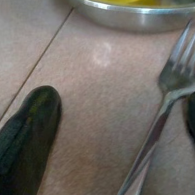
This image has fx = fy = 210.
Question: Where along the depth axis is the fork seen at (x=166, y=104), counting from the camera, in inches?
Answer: 4.4 in or so.

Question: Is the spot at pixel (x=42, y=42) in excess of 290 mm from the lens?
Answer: no

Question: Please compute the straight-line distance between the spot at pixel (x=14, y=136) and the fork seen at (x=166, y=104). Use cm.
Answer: I get 7.8 cm.

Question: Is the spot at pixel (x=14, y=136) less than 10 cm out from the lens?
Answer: yes

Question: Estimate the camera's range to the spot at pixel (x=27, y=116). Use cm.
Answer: The spot at pixel (x=27, y=116) sits about 7.7 cm away.

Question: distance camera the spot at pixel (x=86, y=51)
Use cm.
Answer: The spot at pixel (x=86, y=51) sits about 14.5 cm away.

